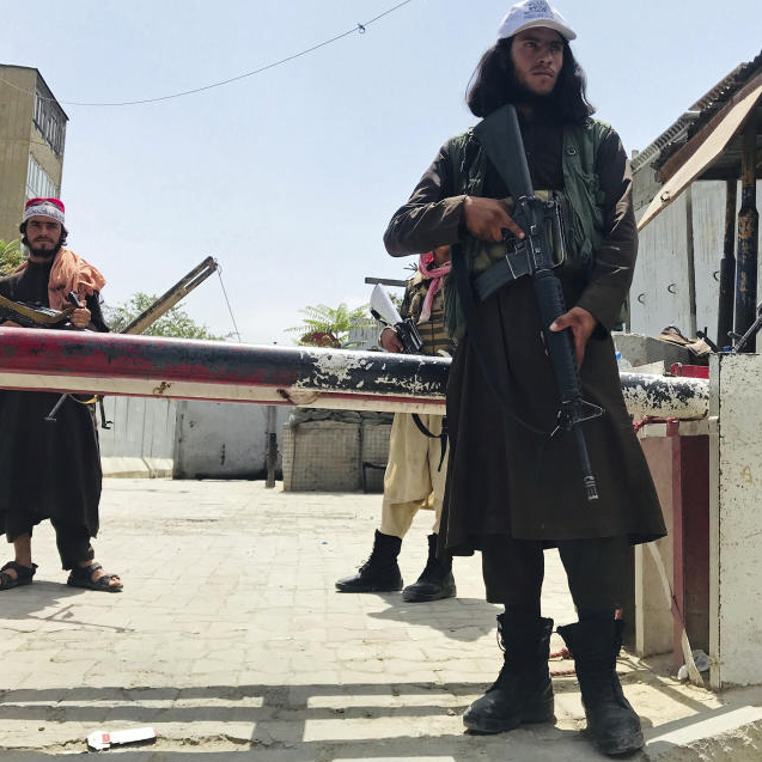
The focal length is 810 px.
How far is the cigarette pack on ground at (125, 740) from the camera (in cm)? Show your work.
Endpoints: (85, 742), (157, 736)
Actual size ~ 17.2 cm
Size in the image = sqrt((157 - 85)**2 + (742 - 736)**2) = 72 px
Distance from the camera = focal length * actual size / size in the image = 810 * 17.2 / 72 = 193.5 cm
